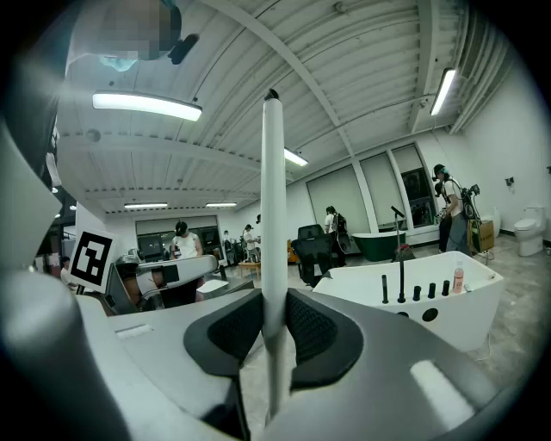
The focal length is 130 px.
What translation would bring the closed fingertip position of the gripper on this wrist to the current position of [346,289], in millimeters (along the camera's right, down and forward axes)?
(693, 611, 997)

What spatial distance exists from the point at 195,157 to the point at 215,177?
1.261 meters

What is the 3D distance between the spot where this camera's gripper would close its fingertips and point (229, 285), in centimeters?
122.7

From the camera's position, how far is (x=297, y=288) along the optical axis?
90.64 inches

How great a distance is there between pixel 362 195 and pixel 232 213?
4689 mm

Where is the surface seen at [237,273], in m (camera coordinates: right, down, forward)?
(-1.347, 1.744, 4.159)

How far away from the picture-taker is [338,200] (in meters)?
3.566

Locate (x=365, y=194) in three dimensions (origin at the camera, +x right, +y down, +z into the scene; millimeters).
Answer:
(2374, -754, 3043)

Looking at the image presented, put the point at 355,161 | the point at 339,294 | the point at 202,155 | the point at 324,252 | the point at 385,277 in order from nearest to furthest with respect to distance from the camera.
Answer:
the point at 385,277 → the point at 339,294 → the point at 324,252 → the point at 202,155 → the point at 355,161

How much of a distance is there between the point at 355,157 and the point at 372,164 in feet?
1.633

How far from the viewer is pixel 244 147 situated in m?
2.270

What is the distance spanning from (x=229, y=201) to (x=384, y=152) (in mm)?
5123

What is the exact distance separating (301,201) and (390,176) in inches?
106.07

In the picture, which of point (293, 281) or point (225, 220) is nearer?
point (293, 281)

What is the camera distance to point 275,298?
98mm

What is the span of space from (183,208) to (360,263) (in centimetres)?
588.4

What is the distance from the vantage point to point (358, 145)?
8.980 ft

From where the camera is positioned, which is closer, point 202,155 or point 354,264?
point 202,155

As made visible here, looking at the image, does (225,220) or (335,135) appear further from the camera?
(225,220)

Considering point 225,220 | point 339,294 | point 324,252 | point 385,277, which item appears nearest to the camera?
point 385,277

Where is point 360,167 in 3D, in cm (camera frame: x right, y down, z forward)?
(229.0, -150.4, 304.7)

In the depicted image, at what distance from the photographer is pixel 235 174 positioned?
319.3 centimetres

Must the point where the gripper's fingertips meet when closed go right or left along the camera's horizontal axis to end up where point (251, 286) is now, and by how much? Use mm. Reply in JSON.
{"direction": "left", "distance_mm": 232}

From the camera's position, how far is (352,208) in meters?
3.352

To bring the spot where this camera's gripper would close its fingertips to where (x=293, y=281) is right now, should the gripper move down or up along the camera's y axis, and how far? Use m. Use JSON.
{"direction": "down", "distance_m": 1.235}

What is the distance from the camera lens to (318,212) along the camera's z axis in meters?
3.952

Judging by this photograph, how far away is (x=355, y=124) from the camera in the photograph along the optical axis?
1.997 meters
